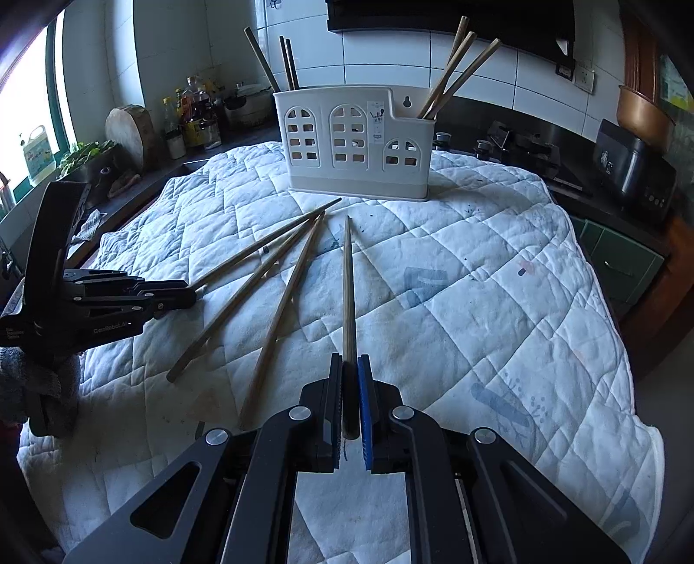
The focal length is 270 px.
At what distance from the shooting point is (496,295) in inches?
7.92

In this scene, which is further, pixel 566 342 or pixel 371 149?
pixel 371 149

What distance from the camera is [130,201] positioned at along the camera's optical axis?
0.520 meters

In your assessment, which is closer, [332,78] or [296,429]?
[296,429]

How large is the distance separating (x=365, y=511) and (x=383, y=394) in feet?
0.256

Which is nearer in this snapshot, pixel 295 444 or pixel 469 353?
pixel 295 444

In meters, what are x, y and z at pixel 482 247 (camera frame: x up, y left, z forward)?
(0.050, -0.141, 0.246)

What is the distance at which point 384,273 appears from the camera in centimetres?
22.6

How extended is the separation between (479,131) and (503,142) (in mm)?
228

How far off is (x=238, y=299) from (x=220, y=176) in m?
0.351

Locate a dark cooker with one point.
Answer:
(629, 169)

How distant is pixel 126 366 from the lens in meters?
0.165

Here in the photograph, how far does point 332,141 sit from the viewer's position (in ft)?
0.913

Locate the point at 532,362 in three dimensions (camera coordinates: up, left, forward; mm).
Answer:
(-49, -137, 156)

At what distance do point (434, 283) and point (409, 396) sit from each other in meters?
0.102

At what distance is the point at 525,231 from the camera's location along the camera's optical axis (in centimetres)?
26.4

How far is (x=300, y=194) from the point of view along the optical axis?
13.28 inches

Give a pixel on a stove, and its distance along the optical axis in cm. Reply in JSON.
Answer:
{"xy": [521, 148], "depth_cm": 55.5}

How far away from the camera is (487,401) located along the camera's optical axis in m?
0.142
